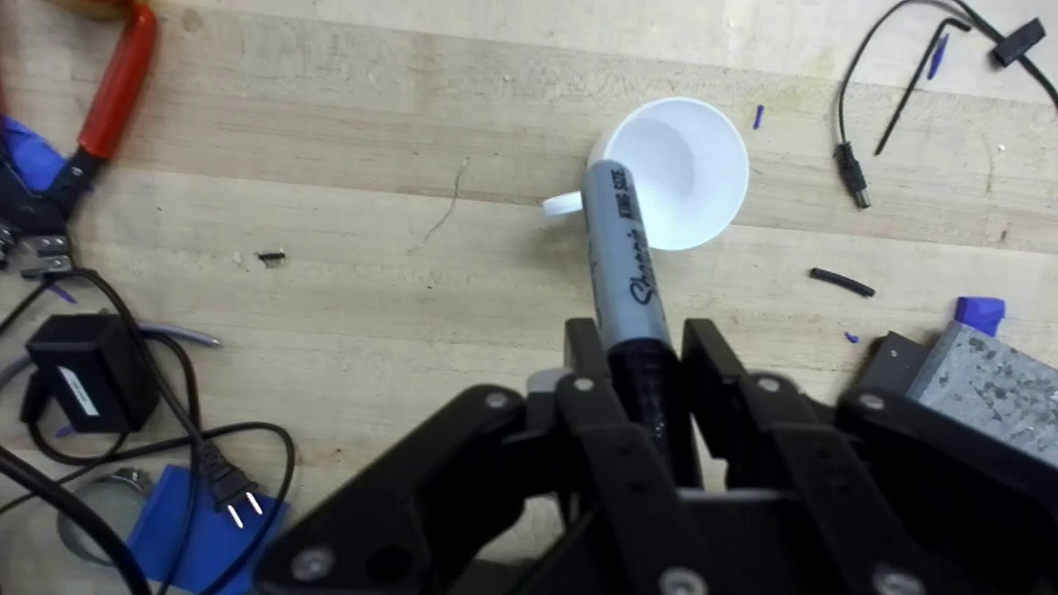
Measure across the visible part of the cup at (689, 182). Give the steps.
Real span ≈ 7.4 cm
Endpoints: (636, 110), (723, 228)
Span in the image = √((723 - 636)² + (228 - 110)²) = 147 px
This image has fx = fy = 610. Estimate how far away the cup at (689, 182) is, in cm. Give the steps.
Distance from the camera = focal length · real span / span in the image = 610 · 7.4 / 147 = 30.7 cm
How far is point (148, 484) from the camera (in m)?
0.399
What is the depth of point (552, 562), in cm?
8.4
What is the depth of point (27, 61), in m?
0.343
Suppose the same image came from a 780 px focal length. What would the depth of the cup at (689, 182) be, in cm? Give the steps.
Distance from the camera = focal length · real span / span in the image = 780 · 7.4 / 147 = 39.3 cm
